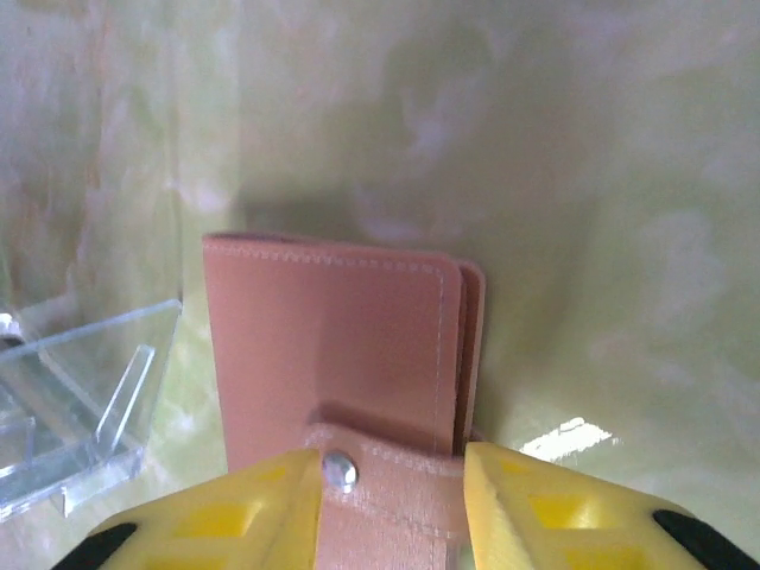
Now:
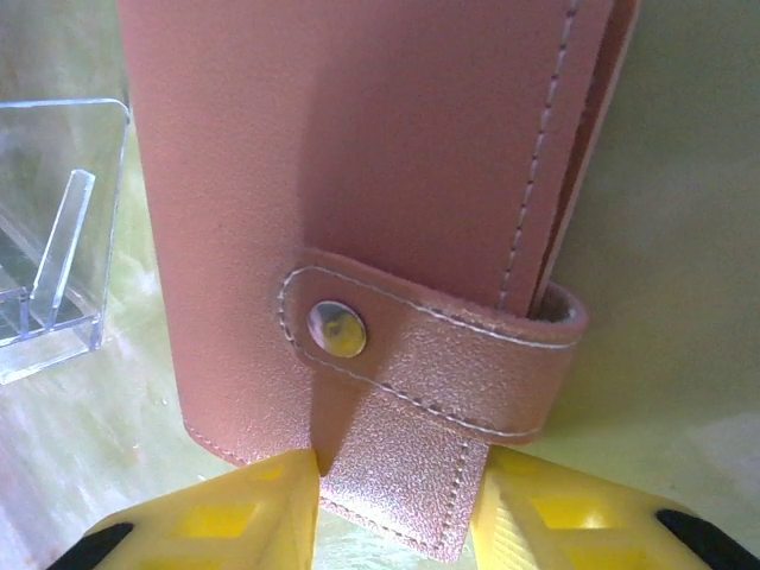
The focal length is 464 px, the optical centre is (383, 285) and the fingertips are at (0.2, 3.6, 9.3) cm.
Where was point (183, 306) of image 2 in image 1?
[237, 452]
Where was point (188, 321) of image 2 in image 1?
[240, 461]
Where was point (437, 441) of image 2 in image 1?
[411, 544]
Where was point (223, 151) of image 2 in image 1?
[267, 362]
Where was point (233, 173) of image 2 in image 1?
[272, 374]
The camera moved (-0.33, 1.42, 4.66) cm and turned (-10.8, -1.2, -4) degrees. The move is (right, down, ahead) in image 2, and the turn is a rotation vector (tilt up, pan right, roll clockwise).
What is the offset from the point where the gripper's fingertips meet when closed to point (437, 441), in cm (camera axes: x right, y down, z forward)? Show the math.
Match in image 1: (411, 544)
Lens distortion: small
Corrected for the turn = (411, 544) rotated by (10.8, 1.2, 4) degrees = (404, 441)
Disparity in x = 404 - 437 = -33 px
Pixels from centre = 404 - 383 = 21 px
Depth = (focal length · move right - pixels from centre · move ahead) / disparity = (464 · (-0.33) - 21 · 4.66) / (-33) = (-153.12 - 97.86) / (-33) = -250.98 / (-33) = 7.6 cm
Right of the camera = (x - centre x) · depth / focal length = (437 - 383) · 7.6 / 464 = 0.9 cm
Down from the camera = (y - centre y) · depth / focal length = (441 - 285) · 7.6 / 464 = 2.6 cm
From the fingertips = (right, down, depth) - fingertips = (0.9, 2.6, 7.6) - (0.2, 3.6, 9.3) = (0.7, -1.0, -1.7) cm
Between the fingers? maybe
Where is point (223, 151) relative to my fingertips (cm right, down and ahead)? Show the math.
Match in image 1: (267, 362)
Lens distortion: small
Corrected for the turn = (267, 362) rotated by (10.8, 1.2, 4) degrees = (277, 266)
Disparity in y = 266 - 151 = 115 px
Pixels from centre = 266 - 285 = -19 px
Depth = (focal length · move down - pixels from centre · move ahead) / disparity = (464 · 1.42 - (-19) · 4.66) / 115 = (658.88 - (-88.54)) / 115 = 747.42 / 115 = 6.5 cm
Right of the camera = (x - centre x) · depth / focal length = (223 - 383) · 6.5 / 464 = -2.2 cm
Down from the camera = (y - centre y) · depth / focal length = (151 - 285) · 6.5 / 464 = -1.9 cm
From the fingertips = (right, down, depth) - fingertips = (-2.2, -1.9, 6.5) - (0.2, 3.6, 9.3) = (-2.4, -5.5, -2.8) cm
Between the fingers? no
